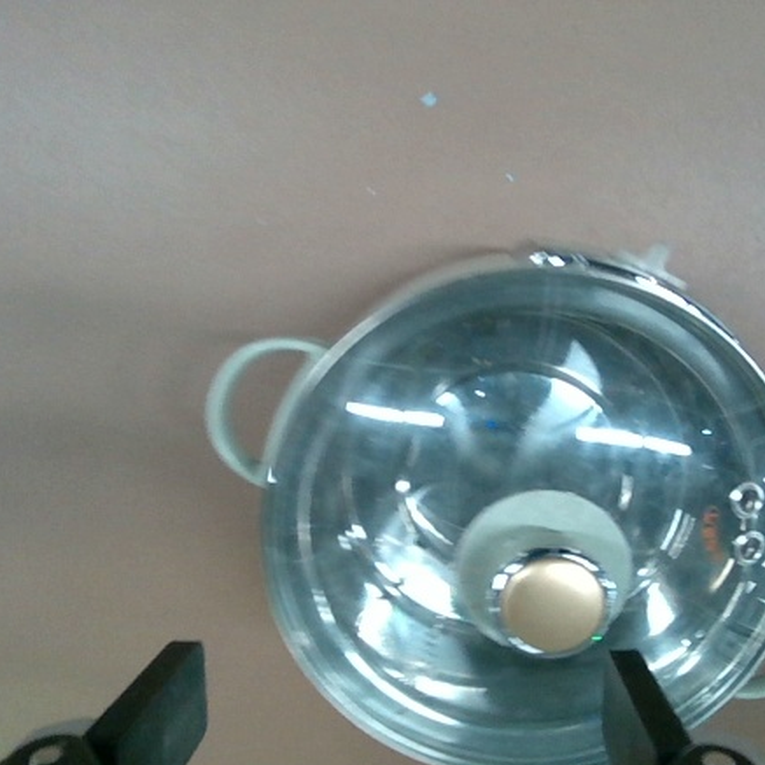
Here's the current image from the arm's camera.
| L/R offset from the fingertips to the lid knob (inches) | right 2.0 |
| forward gap from the fingertips along the approach axis to the lid knob (inches) | 3.2 |
